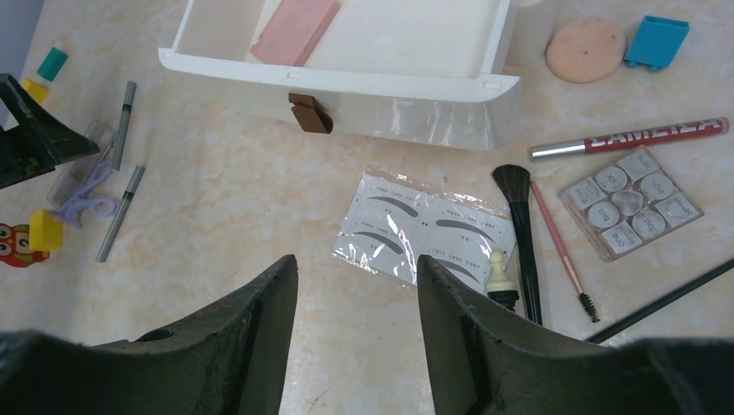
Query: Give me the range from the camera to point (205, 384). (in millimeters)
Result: 61
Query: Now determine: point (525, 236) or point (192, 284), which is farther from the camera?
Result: point (192, 284)
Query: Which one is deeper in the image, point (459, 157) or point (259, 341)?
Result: point (459, 157)
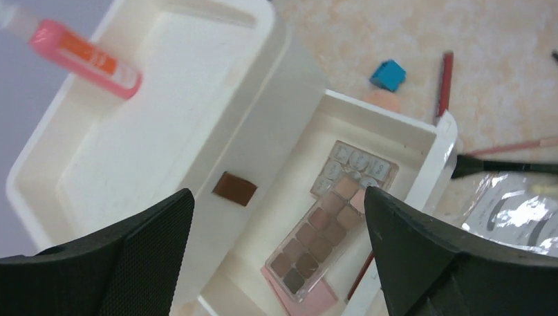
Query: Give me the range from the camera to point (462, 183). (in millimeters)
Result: 338
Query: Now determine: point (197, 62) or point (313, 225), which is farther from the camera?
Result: point (313, 225)
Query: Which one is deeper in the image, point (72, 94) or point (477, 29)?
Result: point (477, 29)
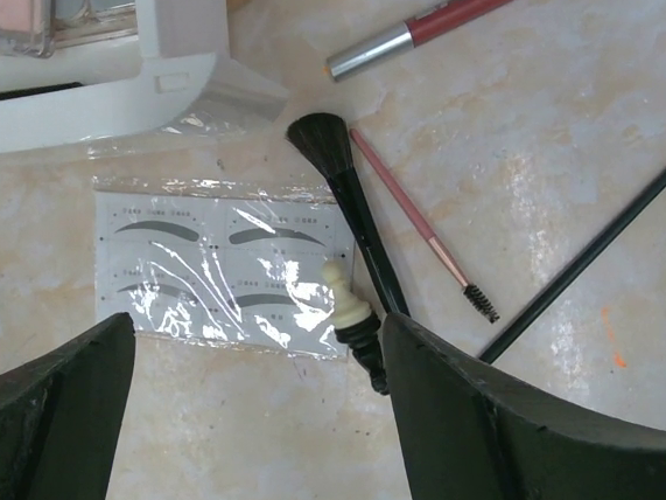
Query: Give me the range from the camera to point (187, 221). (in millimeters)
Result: 276
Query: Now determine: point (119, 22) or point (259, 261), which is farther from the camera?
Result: point (259, 261)
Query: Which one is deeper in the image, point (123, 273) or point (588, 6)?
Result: point (123, 273)
